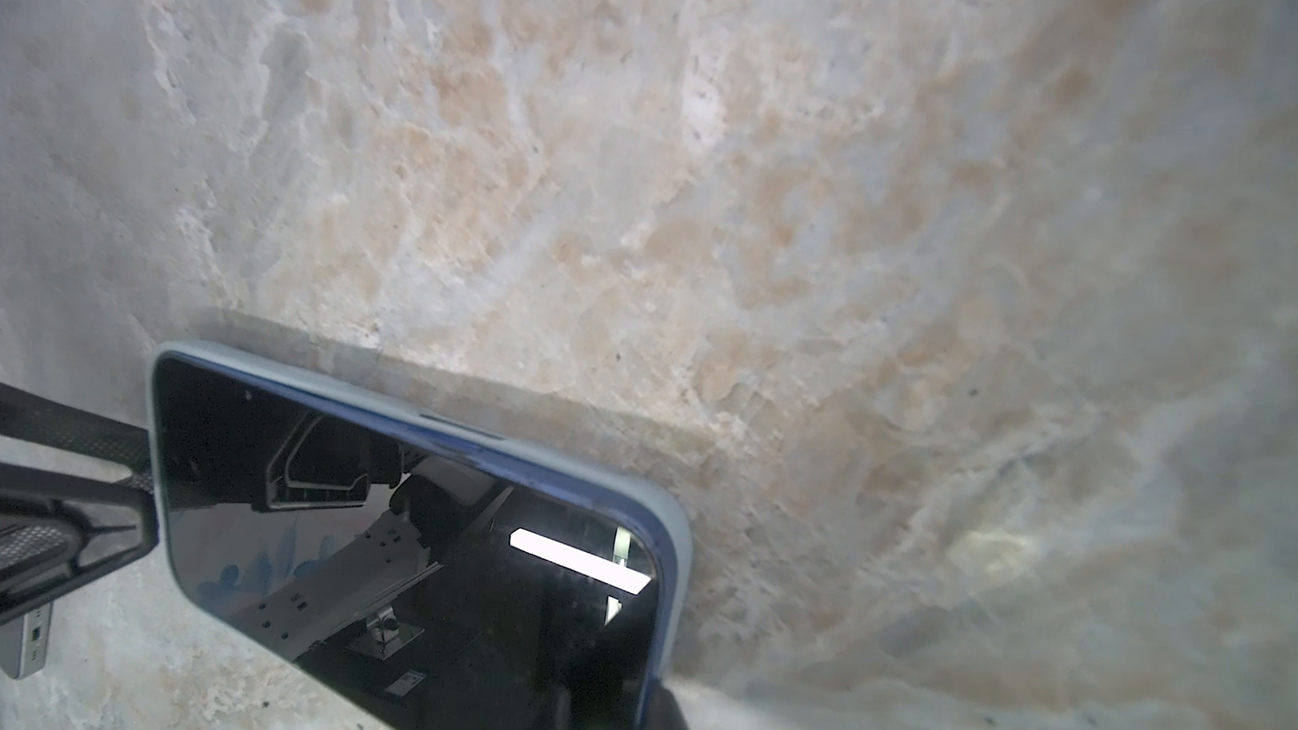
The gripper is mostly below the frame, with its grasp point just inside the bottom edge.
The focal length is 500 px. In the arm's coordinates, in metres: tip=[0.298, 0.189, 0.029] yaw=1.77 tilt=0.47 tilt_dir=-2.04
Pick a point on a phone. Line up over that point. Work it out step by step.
Phone: at (459, 570)
Spot straight below the gripper: (608, 705)
Error right in the picture ≈ -0.034 m
Error up in the picture ≈ 0.020 m
Picture right, in the arm's axes = (cos(yaw), sin(yaw)) = (cos(1.77), sin(1.77)) = (-0.198, 0.980)
Picture up, in the arm's axes = (-sin(yaw), cos(yaw)) = (-0.980, -0.198)
Move = error right * picture right + error up * picture up = -0.034 * (-0.198, 0.980) + 0.020 * (-0.980, -0.198) = (-0.013, -0.037) m
Goal = tip + move = (0.298, 0.189) + (-0.013, -0.037) = (0.285, 0.152) m
Length of the move = sqrt((-0.013)^2 + (-0.037)^2) = 0.039 m
Lined up to begin with (within 0.02 m)? 0.039 >= 0.02, so no
